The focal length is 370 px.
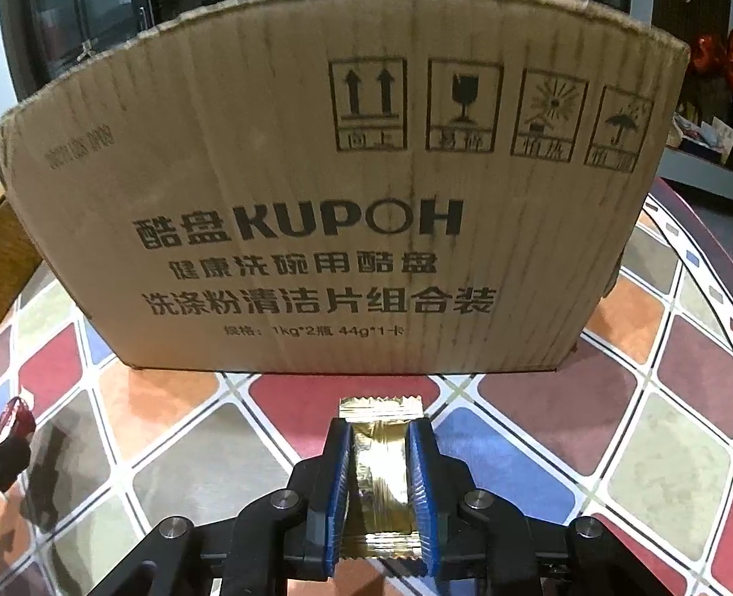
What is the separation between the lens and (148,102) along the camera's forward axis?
0.248ft

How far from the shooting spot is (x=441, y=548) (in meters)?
0.06

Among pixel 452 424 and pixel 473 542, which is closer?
pixel 473 542

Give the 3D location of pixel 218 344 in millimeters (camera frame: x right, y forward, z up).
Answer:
(-65, 153, -20)

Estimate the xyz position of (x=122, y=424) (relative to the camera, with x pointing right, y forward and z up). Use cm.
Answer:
(-12.8, 15.5, -6.2)

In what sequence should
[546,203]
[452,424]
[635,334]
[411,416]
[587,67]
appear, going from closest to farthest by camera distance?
[587,67]
[546,203]
[411,416]
[452,424]
[635,334]

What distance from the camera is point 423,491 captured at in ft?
0.26

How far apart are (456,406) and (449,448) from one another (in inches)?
0.80

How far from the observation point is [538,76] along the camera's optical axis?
0.225 feet

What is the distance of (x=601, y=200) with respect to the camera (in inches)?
3.56

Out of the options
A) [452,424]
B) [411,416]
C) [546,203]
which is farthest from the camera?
[452,424]

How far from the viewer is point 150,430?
0.15 meters

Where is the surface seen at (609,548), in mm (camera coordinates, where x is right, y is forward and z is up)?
(51, 52, -51)

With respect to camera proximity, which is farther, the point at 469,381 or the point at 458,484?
the point at 469,381

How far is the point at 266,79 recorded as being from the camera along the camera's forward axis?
7.4cm

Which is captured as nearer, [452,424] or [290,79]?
[290,79]

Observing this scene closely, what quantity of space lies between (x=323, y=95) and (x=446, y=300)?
0.256 ft

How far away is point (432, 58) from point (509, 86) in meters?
0.02

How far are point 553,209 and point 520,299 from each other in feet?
0.13

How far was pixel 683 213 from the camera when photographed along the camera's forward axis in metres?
0.26

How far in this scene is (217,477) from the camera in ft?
0.45

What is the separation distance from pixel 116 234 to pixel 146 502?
0.377 ft

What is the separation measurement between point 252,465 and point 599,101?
6.89 inches
